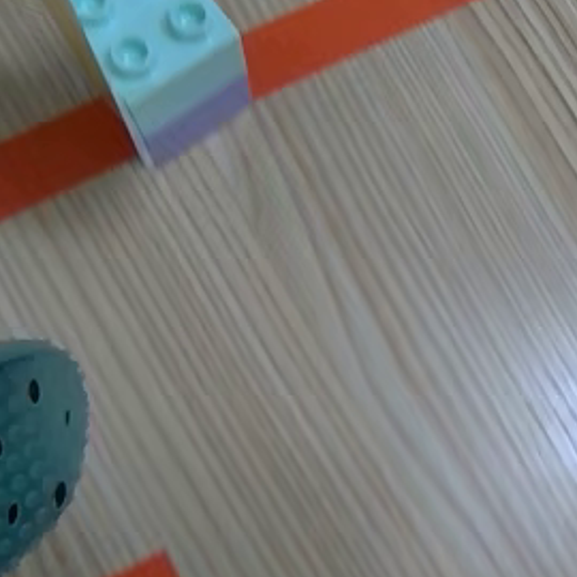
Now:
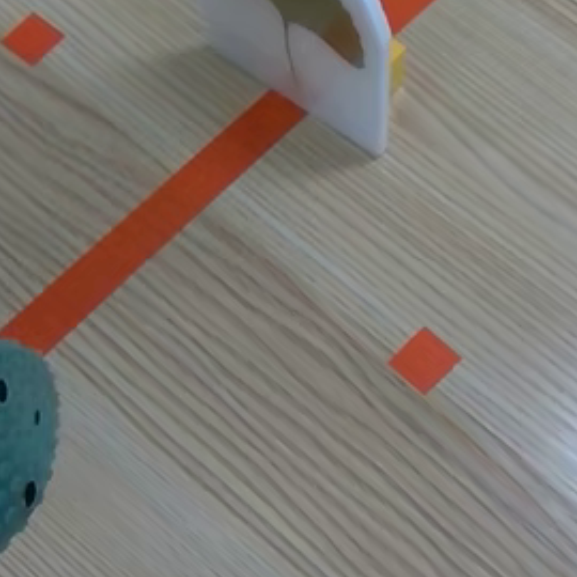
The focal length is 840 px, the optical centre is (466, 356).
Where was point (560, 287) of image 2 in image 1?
[376, 552]
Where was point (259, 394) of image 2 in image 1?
out of view
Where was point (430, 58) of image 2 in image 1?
[334, 135]
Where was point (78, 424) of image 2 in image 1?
out of view
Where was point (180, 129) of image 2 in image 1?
out of view
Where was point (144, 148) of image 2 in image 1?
out of view
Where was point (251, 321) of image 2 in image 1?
out of view
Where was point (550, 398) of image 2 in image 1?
out of view
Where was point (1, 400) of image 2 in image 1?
on the gripper
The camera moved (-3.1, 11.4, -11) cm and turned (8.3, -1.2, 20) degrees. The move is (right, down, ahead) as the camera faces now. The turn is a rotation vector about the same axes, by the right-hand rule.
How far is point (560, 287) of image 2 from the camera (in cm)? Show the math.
Same point in image 1: (376, 552)
Lens distortion: small
With the camera's turn undone = (376, 552) rotated by (-8.3, 1.2, -20) degrees = (487, 700)
Parallax in y = 700 − 287 = 413 px
Pixels from centre = 700 − 356 = 344 px
Depth = (focal length × move down − pixels from centre × move ahead) / parallax = (840 × 11.4 − 344 × (-11)) / 413 = (9576 − (-3784)) / 413 = 13360 / 413 = 32.3 cm
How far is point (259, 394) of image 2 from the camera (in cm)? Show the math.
Same point in image 1: out of view, so can't triangulate
Depth ≈ 30.4 cm
